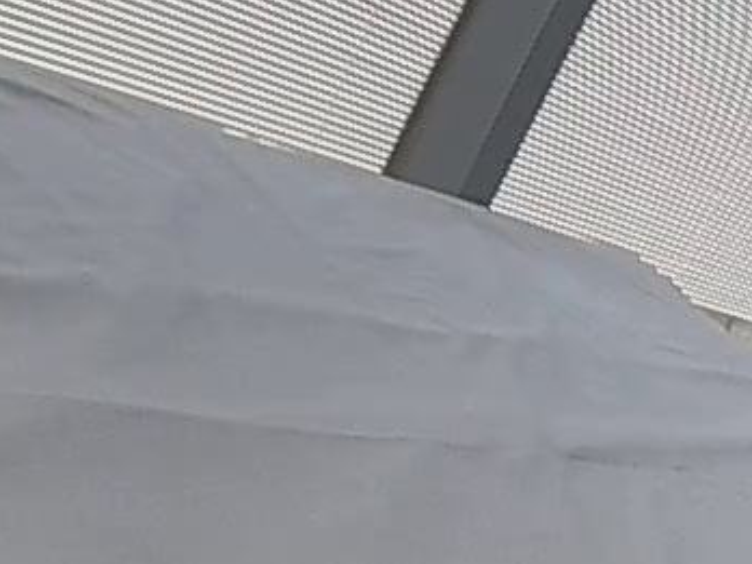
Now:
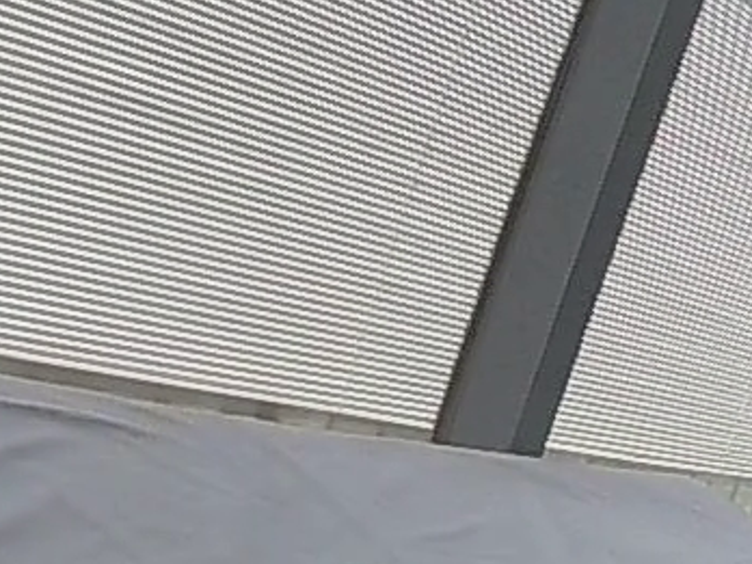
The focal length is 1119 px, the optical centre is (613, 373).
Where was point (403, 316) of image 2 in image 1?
[356, 76]
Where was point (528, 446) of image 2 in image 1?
[471, 201]
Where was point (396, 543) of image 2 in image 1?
[326, 264]
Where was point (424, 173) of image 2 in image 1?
out of view
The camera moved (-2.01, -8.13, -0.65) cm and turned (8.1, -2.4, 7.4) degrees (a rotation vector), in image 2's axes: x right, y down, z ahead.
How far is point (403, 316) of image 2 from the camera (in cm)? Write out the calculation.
In image 1: (356, 76)
Lens distortion: too large to triangulate
Depth ≈ 154.5 cm
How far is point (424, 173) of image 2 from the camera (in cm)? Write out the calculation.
In image 1: out of view, so can't triangulate
Depth ≈ 149.6 cm
